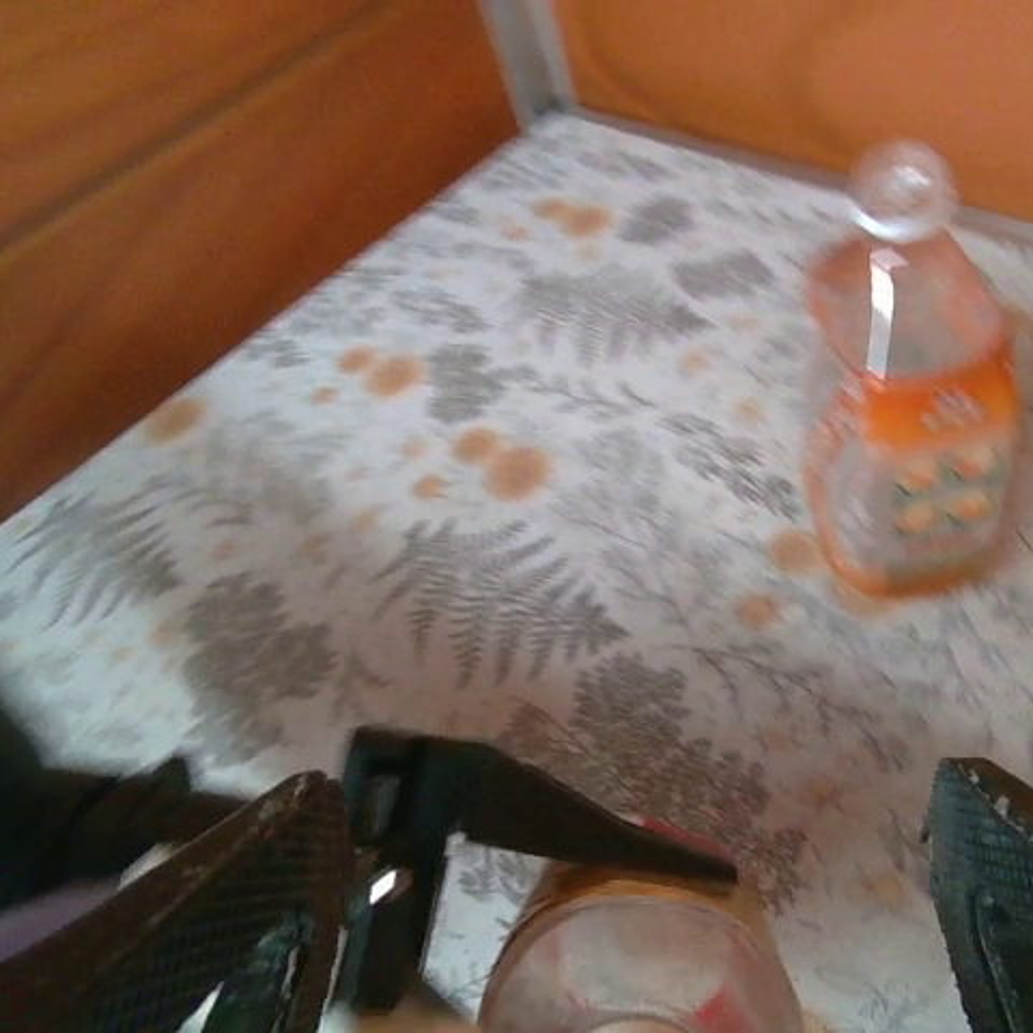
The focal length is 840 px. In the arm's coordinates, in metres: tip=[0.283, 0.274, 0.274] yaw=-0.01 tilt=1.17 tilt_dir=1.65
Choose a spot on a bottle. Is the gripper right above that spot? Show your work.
Bottle: at (909, 461)
Spot straight below the gripper: (732, 974)
Error right in the image ≈ 0.073 m
Error up in the image ≈ 0.175 m
Image right, in the arm's axes = (cos(yaw), sin(yaw)) = (cos(-0.01), sin(-0.01)) = (1.000, -0.010)
Image up, in the arm's axes = (-sin(yaw), cos(yaw)) = (0.010, 1.000)
Move = error right * image right + error up * image up = 0.073 * (1.000, -0.010) + 0.175 * (0.010, 1.000) = (0.075, 0.174) m
Target = tip + move = (0.283, 0.274) + (0.075, 0.174) = (0.358, 0.448) m
Length of the move = sqrt(0.075^2 + 0.174^2) = 0.189 m
Lined up (within 0.02 m)? 0.189 >= 0.02, so no
